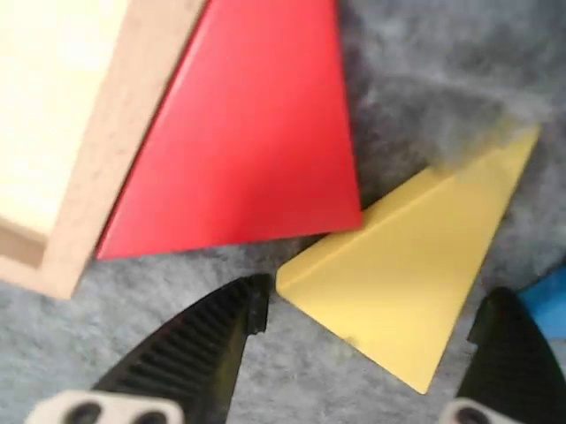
Work out which of the surface at (x=361, y=375) and the large red triangle at (x=256, y=149) is closer to the camera.
1: the surface at (x=361, y=375) 2: the large red triangle at (x=256, y=149)
=> 2
Say how far the surface at (x=530, y=163) is from the yellow triangle at (x=416, y=265).
1: 3.6 centimetres 2: 7.0 centimetres 3: 13.8 centimetres
=> 1
distance camera the yellow triangle at (x=416, y=265)
1: 4.5 centimetres 2: 6.8 centimetres 3: 2.9 centimetres 4: 10.4 centimetres
=> 4
depth of the surface at (x=229, y=200)
1: 6.0 centimetres 2: 9.4 centimetres
=> 2
What's the additional depth of the surface at (x=436, y=330) compared with the surface at (x=530, y=163)?
1: 0.7 centimetres 2: 1.4 centimetres 3: 2.7 centimetres
=> 3
What depth does the camera see the surface at (x=302, y=254) at?
1: 17.2 centimetres 2: 11.2 centimetres
=> 2
